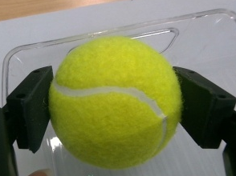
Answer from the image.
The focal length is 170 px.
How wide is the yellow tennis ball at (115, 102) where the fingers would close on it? 2.7 inches
